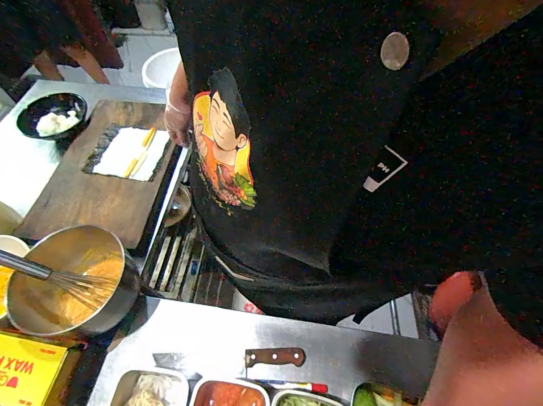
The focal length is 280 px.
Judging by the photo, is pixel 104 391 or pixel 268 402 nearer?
pixel 268 402

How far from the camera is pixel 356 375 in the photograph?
551mm

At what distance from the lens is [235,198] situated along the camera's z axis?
0.940 feet

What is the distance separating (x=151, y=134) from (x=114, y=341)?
55.0 centimetres

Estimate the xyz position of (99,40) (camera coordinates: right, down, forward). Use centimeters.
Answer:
(-126.6, -119.2, 203.4)

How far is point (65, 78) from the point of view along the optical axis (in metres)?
2.054

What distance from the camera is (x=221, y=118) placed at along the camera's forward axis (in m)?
0.252

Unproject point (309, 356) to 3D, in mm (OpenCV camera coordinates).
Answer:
(75, 309, 570)

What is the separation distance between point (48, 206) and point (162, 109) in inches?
17.51

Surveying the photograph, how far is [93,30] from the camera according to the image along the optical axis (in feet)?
6.431

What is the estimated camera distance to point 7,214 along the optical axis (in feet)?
2.981

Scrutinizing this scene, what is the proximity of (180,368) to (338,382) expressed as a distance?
0.305 m

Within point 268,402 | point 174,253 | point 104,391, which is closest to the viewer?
point 268,402

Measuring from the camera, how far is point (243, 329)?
23.32 inches

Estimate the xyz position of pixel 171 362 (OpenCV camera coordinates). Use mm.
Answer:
(-196, 314, 542)

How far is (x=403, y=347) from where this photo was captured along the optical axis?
55.9 centimetres

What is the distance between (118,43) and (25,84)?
77.2 cm

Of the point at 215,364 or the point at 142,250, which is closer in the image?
the point at 215,364

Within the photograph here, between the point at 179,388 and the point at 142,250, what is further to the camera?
the point at 142,250

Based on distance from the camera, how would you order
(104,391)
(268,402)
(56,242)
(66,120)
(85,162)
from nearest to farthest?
1. (268,402)
2. (104,391)
3. (56,242)
4. (85,162)
5. (66,120)

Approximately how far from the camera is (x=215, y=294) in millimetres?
1340

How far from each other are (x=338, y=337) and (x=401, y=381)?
0.417 ft

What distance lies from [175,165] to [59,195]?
30.0 cm
